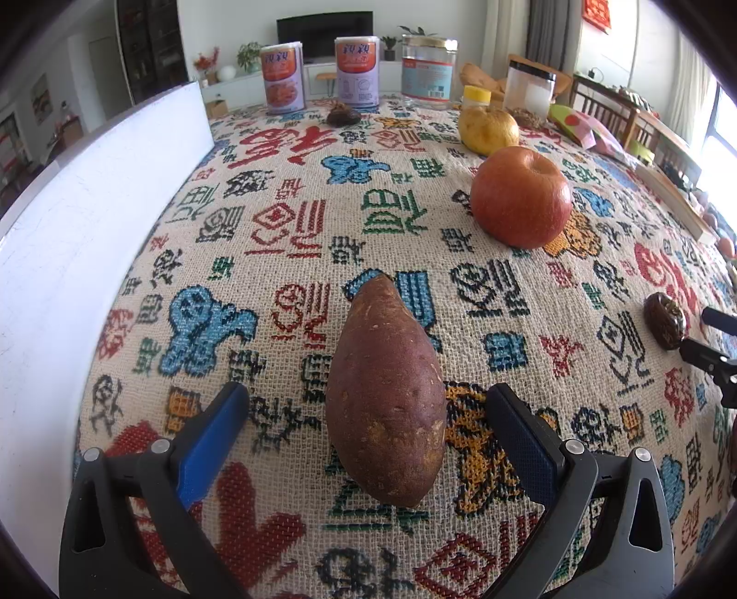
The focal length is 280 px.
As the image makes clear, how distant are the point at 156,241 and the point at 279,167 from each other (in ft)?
0.423

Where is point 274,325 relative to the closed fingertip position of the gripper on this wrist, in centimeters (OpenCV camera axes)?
(-4.4, -2.5, 0.3)

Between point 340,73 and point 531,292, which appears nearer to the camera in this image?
point 531,292

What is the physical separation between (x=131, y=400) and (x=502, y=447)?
179 millimetres

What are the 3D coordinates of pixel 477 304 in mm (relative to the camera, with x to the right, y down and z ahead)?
(58, 0, 139)

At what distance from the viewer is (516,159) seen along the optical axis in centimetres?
13.5

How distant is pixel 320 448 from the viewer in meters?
0.100

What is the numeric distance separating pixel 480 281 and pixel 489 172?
2.68 inches

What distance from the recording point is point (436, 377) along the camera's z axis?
0.086m

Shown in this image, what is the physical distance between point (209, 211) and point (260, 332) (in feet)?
0.439

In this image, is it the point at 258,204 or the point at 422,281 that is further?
the point at 258,204

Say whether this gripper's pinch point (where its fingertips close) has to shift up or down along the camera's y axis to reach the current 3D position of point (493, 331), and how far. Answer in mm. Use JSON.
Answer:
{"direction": "up", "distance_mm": 22}

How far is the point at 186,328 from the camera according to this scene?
13.2 cm

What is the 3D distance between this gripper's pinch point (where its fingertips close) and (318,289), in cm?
5.1

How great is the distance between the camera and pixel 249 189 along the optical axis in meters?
0.211

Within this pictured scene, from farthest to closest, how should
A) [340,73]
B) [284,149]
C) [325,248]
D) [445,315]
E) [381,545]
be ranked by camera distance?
[340,73], [284,149], [325,248], [445,315], [381,545]

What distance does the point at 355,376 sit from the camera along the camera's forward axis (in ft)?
0.272

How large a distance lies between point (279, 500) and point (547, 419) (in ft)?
0.384

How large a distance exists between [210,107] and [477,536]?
2.906 metres

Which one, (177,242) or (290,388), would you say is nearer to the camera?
(290,388)

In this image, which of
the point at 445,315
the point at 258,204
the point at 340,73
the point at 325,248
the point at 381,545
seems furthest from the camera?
the point at 340,73

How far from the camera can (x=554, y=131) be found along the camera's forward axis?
370 mm

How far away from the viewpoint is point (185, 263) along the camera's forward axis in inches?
6.36

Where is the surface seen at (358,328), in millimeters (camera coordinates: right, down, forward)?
(-2, 8, 97)

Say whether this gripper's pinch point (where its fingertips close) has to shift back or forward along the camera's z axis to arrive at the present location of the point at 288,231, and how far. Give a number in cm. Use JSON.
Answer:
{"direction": "forward", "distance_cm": 4.5}

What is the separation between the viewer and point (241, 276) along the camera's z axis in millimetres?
153

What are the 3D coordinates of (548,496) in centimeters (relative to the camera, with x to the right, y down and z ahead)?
(5.2, 5.4, 5.4)
